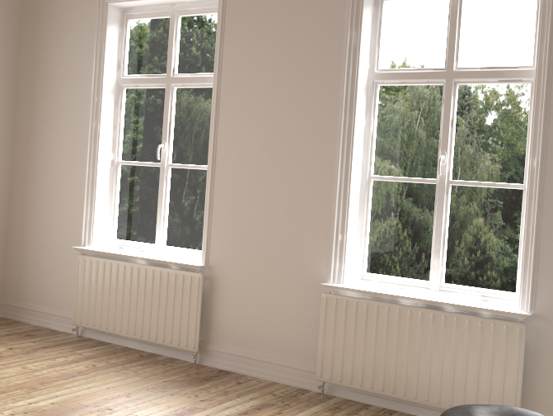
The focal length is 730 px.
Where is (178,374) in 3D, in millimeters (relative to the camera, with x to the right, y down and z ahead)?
(-620, 1052, 4688)

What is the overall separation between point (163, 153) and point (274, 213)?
3.91 ft

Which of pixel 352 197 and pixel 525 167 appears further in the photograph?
pixel 352 197

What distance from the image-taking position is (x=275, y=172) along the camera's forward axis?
4675 millimetres

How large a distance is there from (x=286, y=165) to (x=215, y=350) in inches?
52.5

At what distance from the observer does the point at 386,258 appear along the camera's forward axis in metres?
4.47

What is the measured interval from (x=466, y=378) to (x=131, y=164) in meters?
3.01

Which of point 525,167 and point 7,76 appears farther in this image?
point 7,76

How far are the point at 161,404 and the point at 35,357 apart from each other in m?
1.26

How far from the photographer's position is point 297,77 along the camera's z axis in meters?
4.59

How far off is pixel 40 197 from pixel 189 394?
2421 millimetres

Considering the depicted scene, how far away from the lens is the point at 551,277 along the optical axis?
3.73m

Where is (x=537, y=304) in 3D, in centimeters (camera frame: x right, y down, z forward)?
(136, 50, 377)

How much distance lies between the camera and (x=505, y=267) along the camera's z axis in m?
4.07

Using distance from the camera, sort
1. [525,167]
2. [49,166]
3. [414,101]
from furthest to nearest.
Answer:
[49,166]
[414,101]
[525,167]

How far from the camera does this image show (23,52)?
604cm

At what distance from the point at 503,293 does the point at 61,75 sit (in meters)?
3.75

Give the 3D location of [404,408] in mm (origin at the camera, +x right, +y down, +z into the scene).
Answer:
(728, 1143, 4156)

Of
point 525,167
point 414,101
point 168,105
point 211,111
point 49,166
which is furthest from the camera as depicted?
point 49,166

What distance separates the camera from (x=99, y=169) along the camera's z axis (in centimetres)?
562

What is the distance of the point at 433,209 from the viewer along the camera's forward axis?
4.31m

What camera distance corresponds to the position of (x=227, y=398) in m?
4.24

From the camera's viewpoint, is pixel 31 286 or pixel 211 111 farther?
pixel 31 286
